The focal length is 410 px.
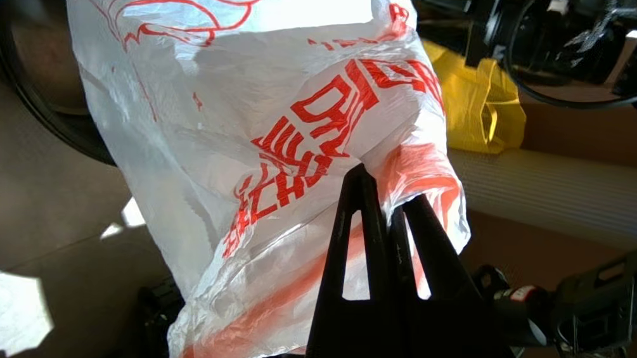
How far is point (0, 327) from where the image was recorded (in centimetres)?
57.1

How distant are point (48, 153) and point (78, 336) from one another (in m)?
0.281

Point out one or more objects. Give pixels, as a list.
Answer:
- bin (71,134)

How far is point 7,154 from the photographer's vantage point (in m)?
0.550

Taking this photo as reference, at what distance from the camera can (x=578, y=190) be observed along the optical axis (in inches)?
29.11

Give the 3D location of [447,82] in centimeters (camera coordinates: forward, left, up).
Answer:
(78.9, -24.8, 18.6)

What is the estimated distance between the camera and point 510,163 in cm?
82.4

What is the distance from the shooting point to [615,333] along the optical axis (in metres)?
0.444

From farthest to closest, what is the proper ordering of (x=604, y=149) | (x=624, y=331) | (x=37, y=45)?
(x=604, y=149) > (x=37, y=45) > (x=624, y=331)

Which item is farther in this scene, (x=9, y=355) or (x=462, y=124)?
(x=462, y=124)

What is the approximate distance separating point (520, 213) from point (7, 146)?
33.15 inches

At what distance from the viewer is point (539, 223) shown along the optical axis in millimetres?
778

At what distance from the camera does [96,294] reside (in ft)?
2.143

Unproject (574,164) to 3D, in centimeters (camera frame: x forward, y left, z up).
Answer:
(78.4, -50.0, 2.9)

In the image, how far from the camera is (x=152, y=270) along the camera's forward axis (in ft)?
2.352

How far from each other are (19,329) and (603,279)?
2.509ft

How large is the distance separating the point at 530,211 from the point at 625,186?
164mm

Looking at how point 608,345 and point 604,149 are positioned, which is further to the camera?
point 604,149
